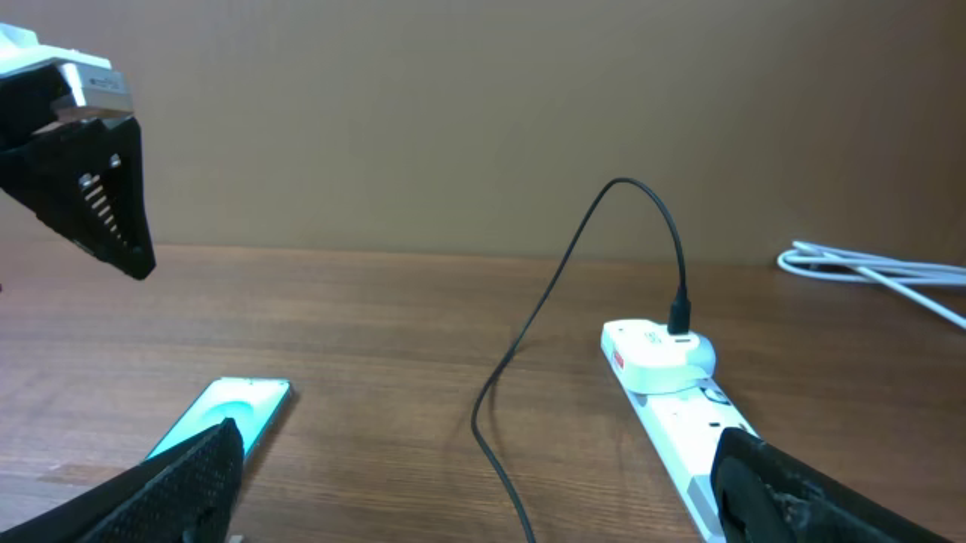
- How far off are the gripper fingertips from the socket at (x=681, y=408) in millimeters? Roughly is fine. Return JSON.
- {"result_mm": 290}
